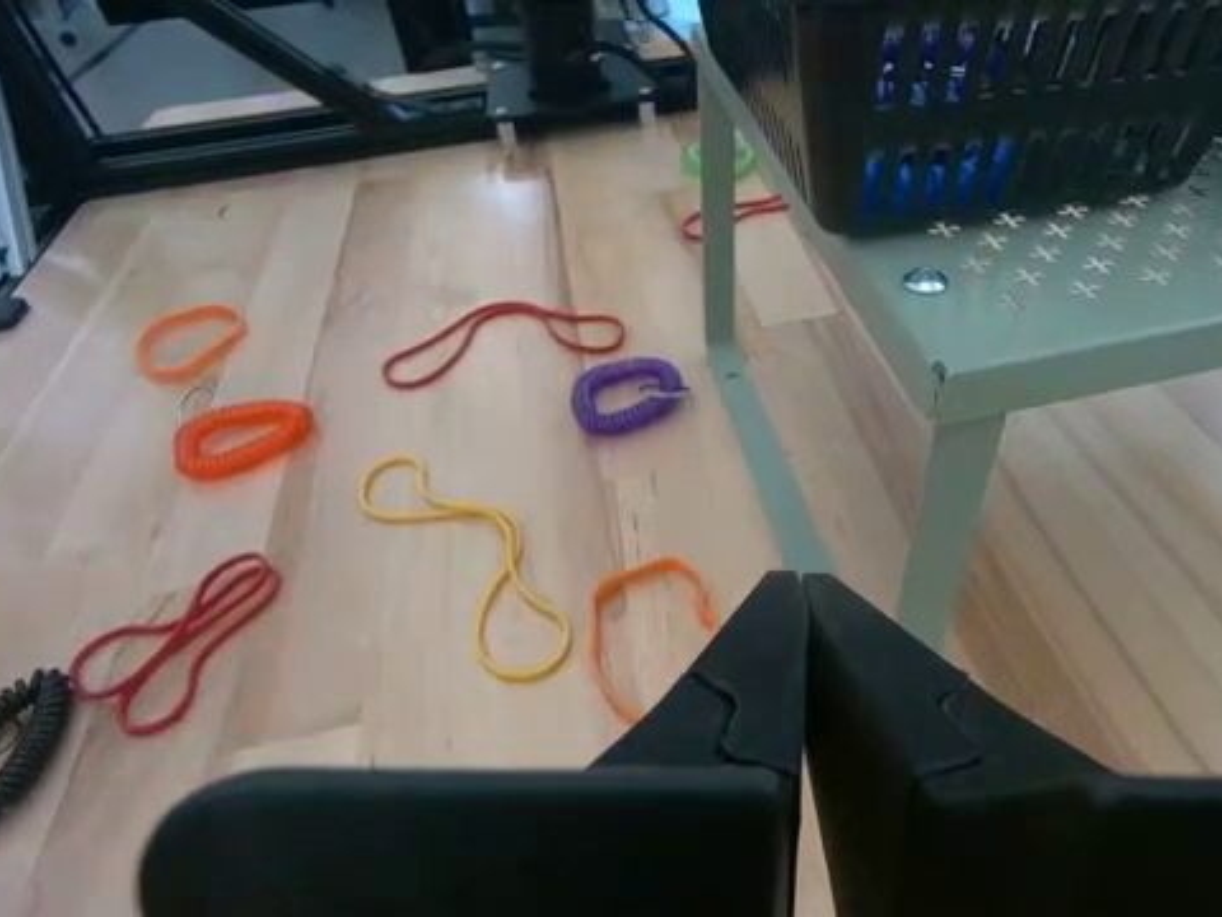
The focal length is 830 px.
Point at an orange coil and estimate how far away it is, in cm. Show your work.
Location: (286, 416)
Edges: (173, 455), (312, 420)
Span in pixels = sqrt((312 - 173)**2 + (455 - 420)**2) = 143 px
True span ~ 6.2 cm
Distance = focal length * true span / span in pixels = 830 * 6.2 / 143 = 36.0 cm
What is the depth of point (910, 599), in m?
0.20
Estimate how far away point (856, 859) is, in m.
0.07
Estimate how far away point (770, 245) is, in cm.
48.6
